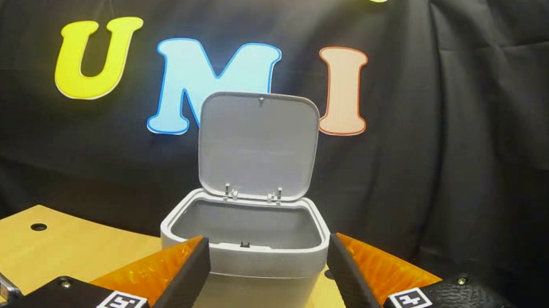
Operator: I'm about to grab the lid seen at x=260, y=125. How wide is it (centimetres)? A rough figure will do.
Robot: 19 centimetres
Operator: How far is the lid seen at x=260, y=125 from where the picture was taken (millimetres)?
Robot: 389 millimetres
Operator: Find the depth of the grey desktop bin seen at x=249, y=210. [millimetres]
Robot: 402 millimetres
